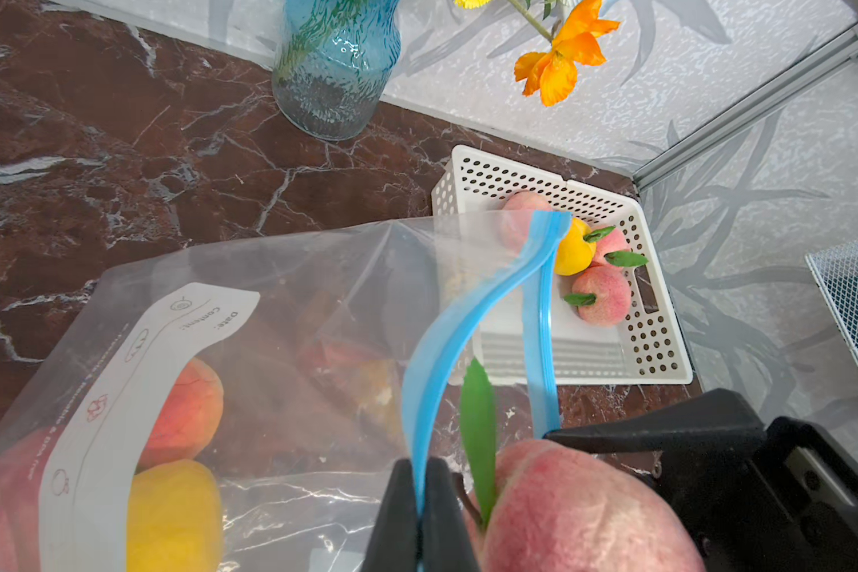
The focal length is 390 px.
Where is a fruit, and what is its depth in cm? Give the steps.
Position in the image: (601, 289)
Endpoints: (580, 316), (624, 277)
Size in pixels = sqrt((624 - 580)**2 + (316 - 277)**2) = 59 px
Real size ~ 7.7 cm
Distance = focal length * real size / size in pixels = 390 * 7.7 / 59 = 50.9 cm
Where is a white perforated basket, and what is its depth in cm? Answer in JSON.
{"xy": [635, 352], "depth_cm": 56.0}
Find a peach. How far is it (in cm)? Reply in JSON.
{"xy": [586, 540], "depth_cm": 9.6}
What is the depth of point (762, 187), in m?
0.660
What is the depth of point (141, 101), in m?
0.384
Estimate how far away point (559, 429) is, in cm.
15.0
